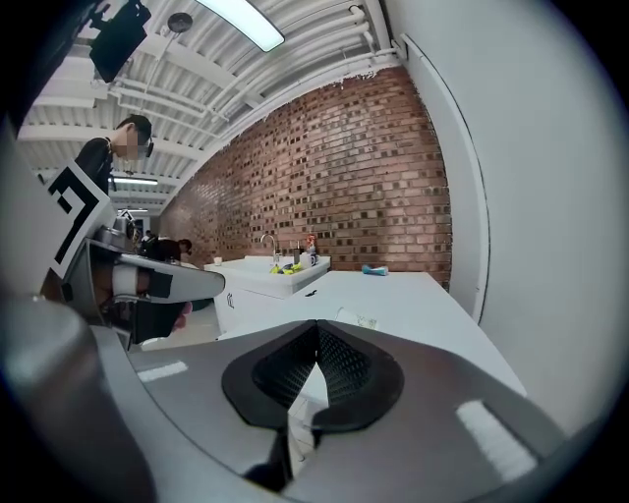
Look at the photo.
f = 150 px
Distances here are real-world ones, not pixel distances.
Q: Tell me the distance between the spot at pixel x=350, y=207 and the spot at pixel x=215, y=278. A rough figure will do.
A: About 100 cm.
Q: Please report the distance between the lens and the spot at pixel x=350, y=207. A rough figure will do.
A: About 102 cm.
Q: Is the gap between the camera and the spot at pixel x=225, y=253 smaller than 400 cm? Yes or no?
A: Yes.
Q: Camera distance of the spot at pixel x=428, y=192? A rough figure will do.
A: About 77 cm.
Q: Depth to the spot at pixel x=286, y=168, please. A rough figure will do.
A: About 125 cm.
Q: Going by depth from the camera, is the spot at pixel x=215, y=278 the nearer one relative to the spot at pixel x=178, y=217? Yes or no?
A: Yes.
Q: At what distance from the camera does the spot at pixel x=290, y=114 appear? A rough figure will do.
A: About 120 cm.
